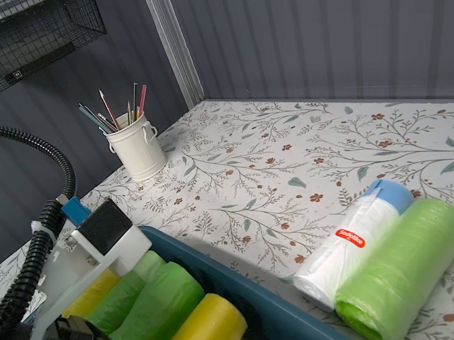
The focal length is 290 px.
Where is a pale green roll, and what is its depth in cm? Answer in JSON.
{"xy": [381, 298], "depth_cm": 22.6}
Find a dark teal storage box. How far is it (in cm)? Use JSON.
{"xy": [285, 332], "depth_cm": 23.6}
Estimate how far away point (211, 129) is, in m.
0.69
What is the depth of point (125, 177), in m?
0.69
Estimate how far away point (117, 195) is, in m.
0.64
